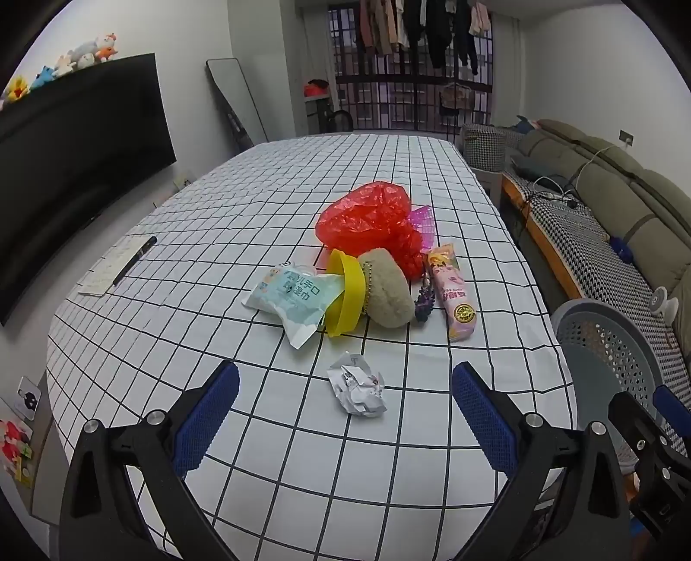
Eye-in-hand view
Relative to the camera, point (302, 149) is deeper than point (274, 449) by 653 mm.
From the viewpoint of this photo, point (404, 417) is 181 mm away.
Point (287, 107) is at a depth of 1918 mm.
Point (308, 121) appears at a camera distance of 2447 mm.
